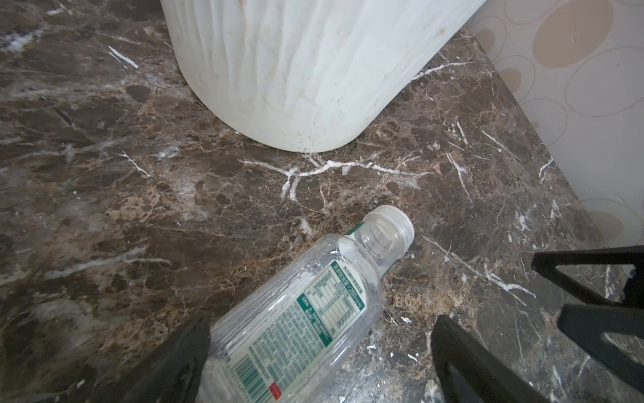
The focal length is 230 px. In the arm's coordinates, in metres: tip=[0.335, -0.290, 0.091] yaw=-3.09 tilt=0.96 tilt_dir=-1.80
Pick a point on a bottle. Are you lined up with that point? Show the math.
Bottle: pixel (282, 342)
Spot straight below the gripper: (301, 329)
Gap right in the picture: about -0.009 m
Gap up in the picture: about -0.005 m
Picture right, in the arm's axes = (cos(yaw), sin(yaw)) = (cos(-3.09), sin(-3.09)) = (-0.999, -0.052)
Picture up, in the arm's axes = (-sin(yaw), cos(yaw)) = (0.052, -0.999)
Move = gap right * picture right + gap up * picture up = -0.009 * (-0.999, -0.052) + (-0.005) * (0.052, -0.999) = (0.009, 0.005) m
New position = tip + move = (0.335, -0.290) + (0.009, 0.005) = (0.344, -0.285) m
Length of the move = sqrt(0.009^2 + 0.005^2) = 0.010 m
Lined up (within 0.02 m)? 0.010 < 0.02, so yes
